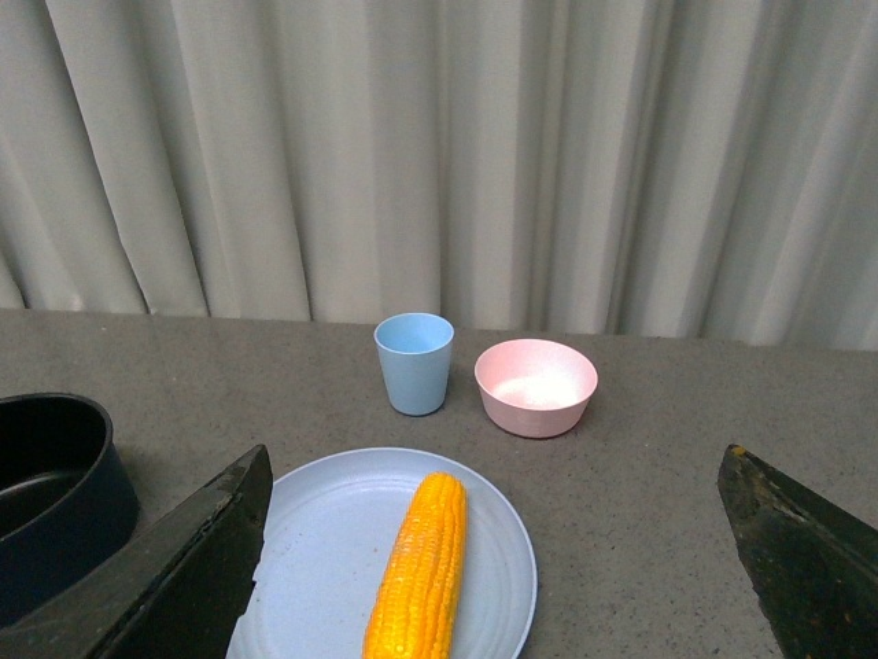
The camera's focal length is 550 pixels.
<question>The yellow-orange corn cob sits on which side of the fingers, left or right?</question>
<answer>left</answer>
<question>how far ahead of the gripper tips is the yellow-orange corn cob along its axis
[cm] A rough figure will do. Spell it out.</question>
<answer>twelve centimetres</answer>
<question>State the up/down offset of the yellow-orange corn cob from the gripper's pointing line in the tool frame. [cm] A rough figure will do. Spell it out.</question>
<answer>down twenty-two centimetres</answer>
